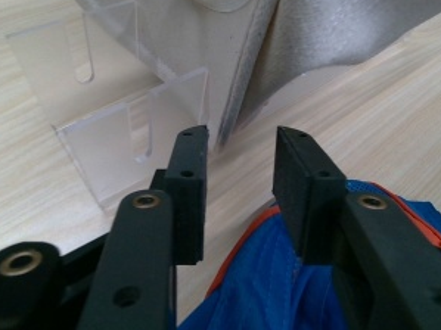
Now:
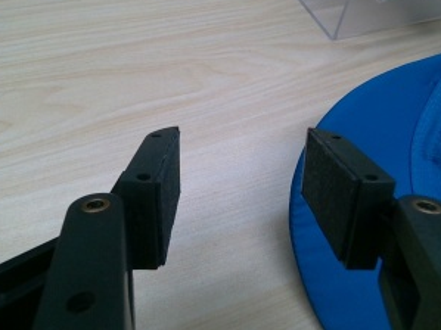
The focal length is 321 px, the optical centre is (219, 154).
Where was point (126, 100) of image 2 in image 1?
out of view
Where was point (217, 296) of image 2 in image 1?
out of view
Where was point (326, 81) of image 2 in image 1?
hidden
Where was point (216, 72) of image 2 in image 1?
out of view
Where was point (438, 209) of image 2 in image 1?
on the gripper
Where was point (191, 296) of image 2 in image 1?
out of view
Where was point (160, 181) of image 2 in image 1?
on the gripper
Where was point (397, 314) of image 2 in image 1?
on the gripper
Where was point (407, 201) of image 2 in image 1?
on the gripper
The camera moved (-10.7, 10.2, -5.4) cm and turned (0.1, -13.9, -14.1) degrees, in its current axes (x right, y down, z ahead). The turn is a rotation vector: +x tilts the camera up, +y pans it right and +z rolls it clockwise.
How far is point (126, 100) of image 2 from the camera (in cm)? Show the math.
Same point in image 1: out of view, so can't triangulate
Estimated depth: about 19.5 cm
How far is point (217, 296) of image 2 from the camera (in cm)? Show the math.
Same point in image 1: out of view, so can't triangulate
Estimated depth: about 13.5 cm
